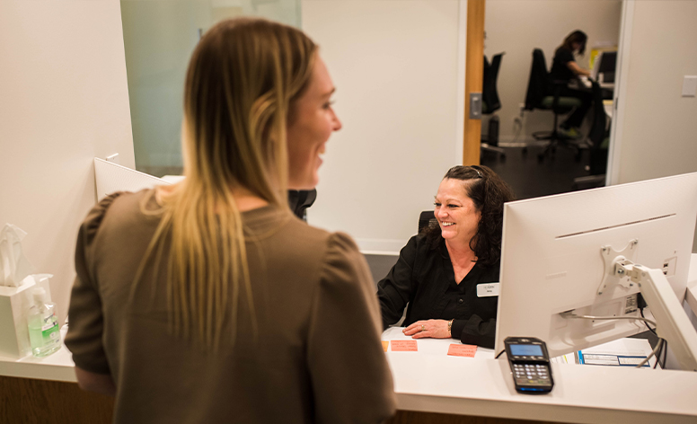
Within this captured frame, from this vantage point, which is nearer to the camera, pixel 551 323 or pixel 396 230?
pixel 551 323

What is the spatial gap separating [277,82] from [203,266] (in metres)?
0.23

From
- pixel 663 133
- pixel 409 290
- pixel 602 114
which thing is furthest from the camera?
pixel 602 114

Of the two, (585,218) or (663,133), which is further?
(663,133)

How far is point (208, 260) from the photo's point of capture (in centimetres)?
63

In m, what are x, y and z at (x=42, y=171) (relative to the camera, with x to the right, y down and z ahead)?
(-0.99, -0.13, 1.73)

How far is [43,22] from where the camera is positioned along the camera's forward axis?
68.4 inches

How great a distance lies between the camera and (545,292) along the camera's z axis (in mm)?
1311

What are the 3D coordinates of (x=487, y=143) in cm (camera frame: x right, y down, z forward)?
(187, -93, 718)

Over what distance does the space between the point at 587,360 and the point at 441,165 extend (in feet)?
8.23

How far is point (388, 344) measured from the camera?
164 centimetres

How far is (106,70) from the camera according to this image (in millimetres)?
2107

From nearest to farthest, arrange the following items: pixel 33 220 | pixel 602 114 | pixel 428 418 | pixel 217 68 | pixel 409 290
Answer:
1. pixel 217 68
2. pixel 428 418
3. pixel 33 220
4. pixel 409 290
5. pixel 602 114

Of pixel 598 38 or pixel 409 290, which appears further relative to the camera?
pixel 598 38

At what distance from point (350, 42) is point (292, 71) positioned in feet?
11.3

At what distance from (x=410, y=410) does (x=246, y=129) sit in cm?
83

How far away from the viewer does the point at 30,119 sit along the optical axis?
166 cm

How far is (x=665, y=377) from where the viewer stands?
4.09ft

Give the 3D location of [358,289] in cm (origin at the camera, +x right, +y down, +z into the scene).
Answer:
(1, 9, 64)

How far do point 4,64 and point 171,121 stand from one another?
1.44 m

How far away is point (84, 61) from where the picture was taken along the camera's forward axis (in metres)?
1.97

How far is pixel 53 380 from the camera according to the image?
1329mm

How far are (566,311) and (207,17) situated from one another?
2682 millimetres
